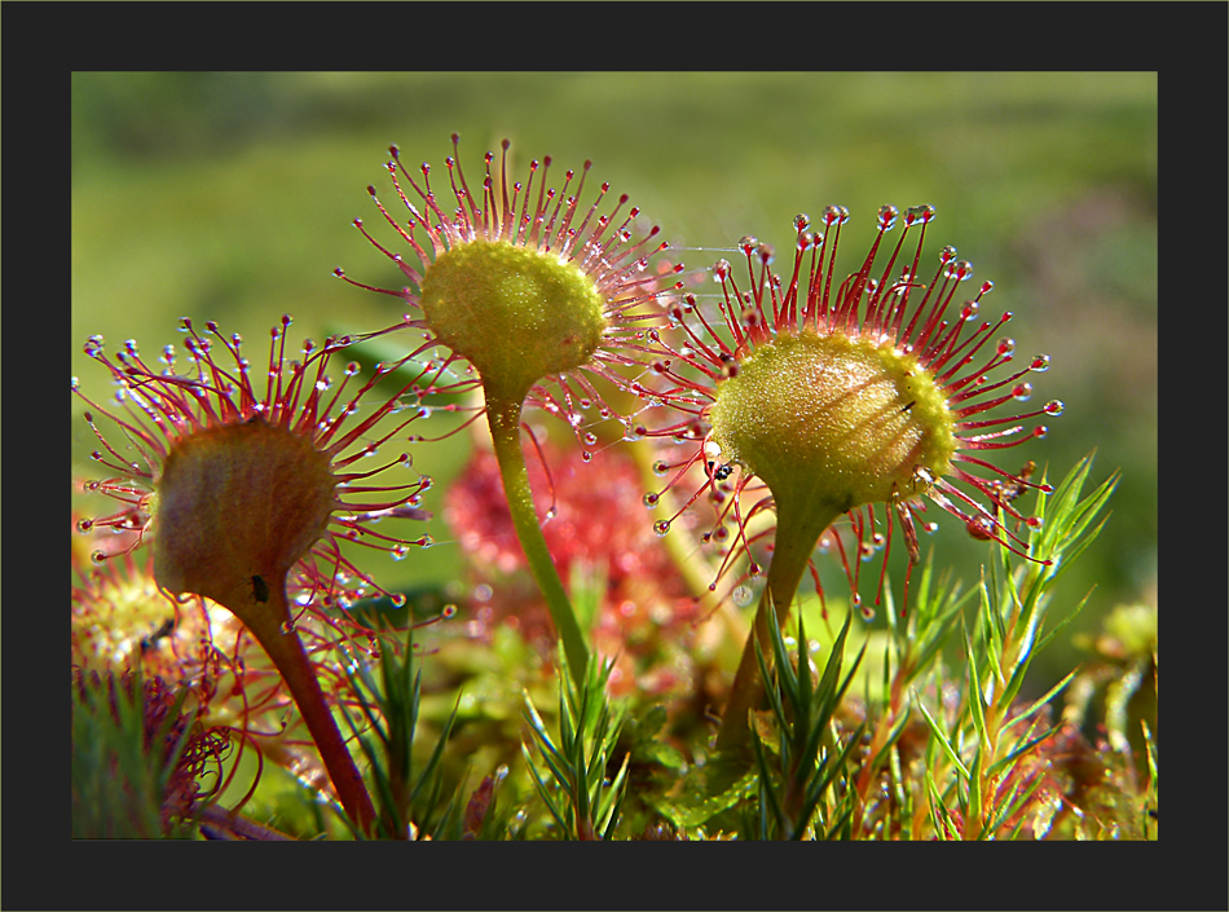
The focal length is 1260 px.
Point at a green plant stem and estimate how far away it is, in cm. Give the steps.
Position in the image: (533, 529)
Endpoints: (489, 392), (582, 684)
Apparent size = √((582 − 489)² + (684 − 392)²) = 306 px
True size ≈ 1.4 cm
Distance from the camera = focal length × true size ÷ apparent size = 1260 × 1.4 ÷ 306 = 5.8 cm
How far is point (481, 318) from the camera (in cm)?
5.4
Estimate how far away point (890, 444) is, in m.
0.052
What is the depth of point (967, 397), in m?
0.054
